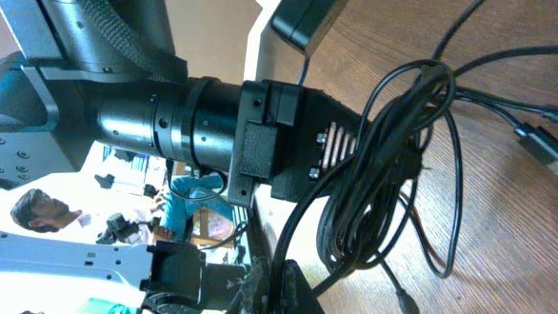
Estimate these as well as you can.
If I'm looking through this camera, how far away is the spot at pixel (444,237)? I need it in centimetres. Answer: 21.7
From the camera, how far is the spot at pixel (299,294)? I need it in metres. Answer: 0.068
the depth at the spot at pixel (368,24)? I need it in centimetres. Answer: 37.5
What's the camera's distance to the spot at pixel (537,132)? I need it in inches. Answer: 6.9
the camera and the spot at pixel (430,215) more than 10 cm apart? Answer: Yes
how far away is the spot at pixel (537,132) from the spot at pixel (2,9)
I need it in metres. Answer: 0.283
